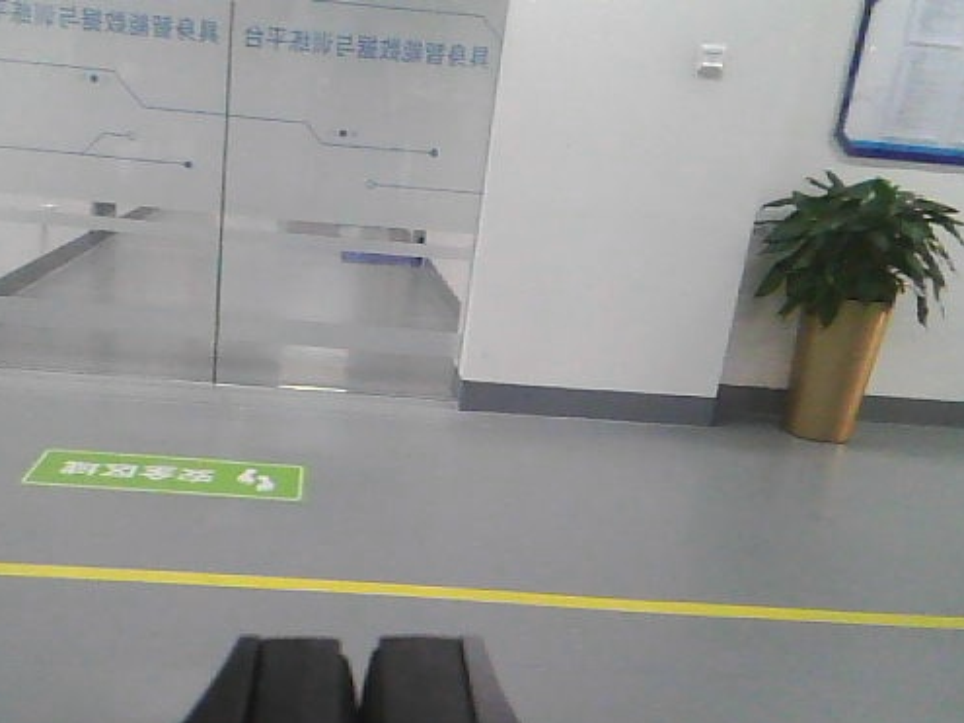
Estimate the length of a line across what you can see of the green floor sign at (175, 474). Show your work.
True span ≈ 74.1 cm
Opposite edges: (34, 466), (303, 482)
Span in pixels = √((303 − 34)² + (482 − 466)²) = 269 px
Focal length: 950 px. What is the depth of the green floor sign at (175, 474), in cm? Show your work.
Distance = focal length × true span / span in pixels = 950 × 74.1 / 269 = 261.7 cm
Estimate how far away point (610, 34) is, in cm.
317.4
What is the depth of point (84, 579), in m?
2.047
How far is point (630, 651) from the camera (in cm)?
197.0
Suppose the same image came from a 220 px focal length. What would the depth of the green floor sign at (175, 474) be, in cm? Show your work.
Distance = focal length × true span / span in pixels = 220 × 74.1 / 269 = 60.6 cm
